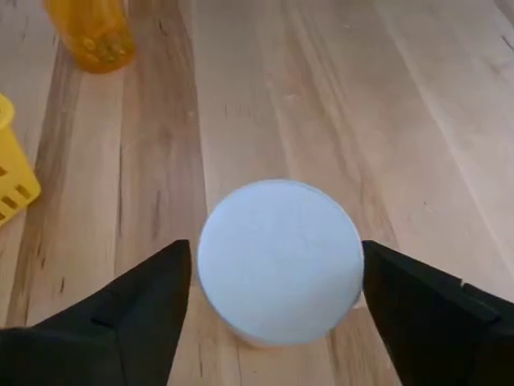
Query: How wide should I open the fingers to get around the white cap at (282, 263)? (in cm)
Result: Roughly 4.4cm
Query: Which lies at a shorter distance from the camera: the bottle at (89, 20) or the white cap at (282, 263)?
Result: The white cap
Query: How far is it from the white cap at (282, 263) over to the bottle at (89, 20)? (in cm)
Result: Roughly 17.1cm
